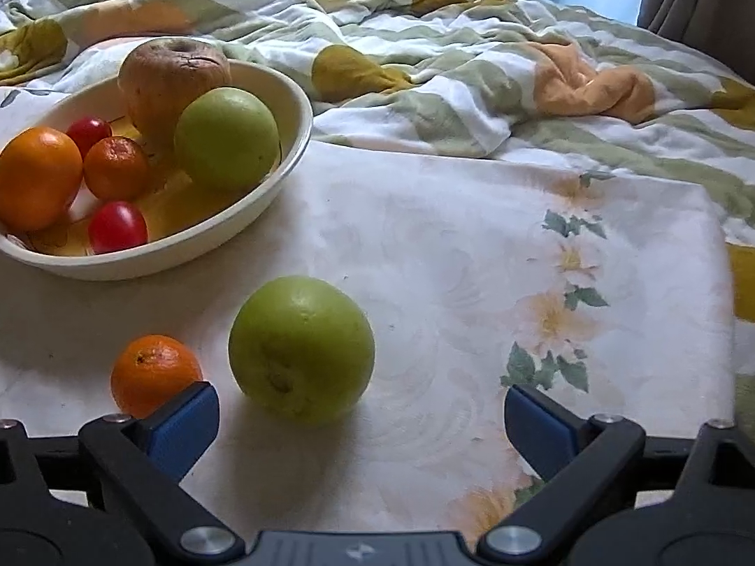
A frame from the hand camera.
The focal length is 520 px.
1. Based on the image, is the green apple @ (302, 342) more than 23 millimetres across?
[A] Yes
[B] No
A
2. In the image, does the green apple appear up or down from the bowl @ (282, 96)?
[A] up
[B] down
B
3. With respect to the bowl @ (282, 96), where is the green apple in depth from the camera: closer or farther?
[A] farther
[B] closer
B
